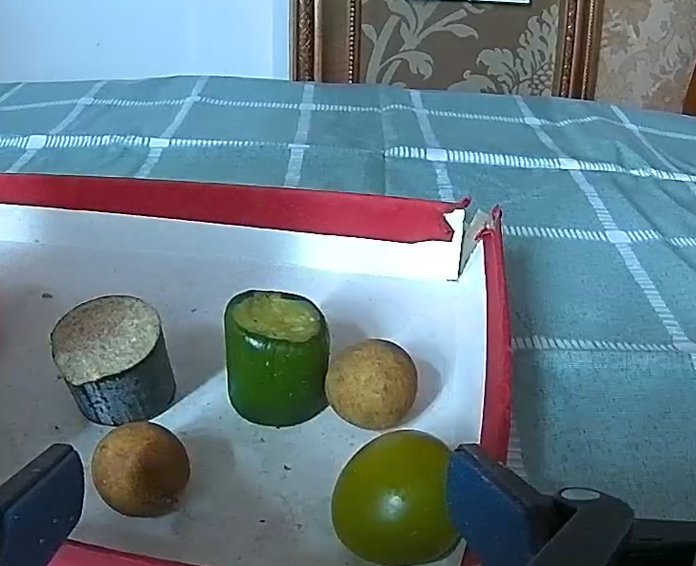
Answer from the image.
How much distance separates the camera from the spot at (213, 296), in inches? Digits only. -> 11.5
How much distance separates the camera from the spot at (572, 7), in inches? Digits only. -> 34.7
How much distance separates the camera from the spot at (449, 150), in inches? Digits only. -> 18.6
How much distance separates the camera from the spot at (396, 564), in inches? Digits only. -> 6.8
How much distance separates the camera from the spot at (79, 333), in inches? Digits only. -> 8.5
